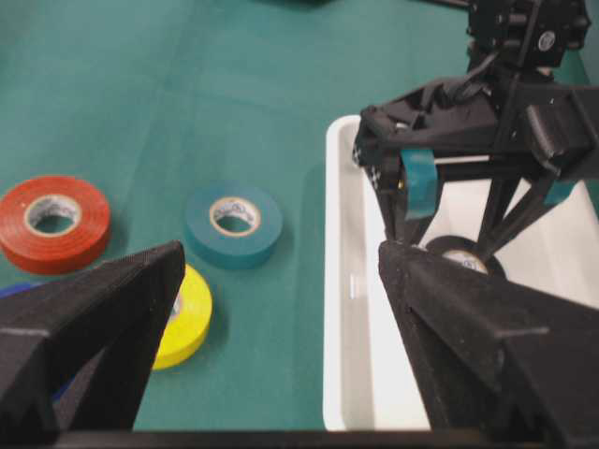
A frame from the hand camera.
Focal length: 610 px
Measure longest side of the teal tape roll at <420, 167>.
3.9 centimeters
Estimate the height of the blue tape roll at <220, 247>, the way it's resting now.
1.8 centimeters
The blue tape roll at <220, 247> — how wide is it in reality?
6.8 centimeters
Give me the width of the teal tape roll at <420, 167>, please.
1.5 centimeters
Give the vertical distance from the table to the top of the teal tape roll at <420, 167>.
14.3 centimeters
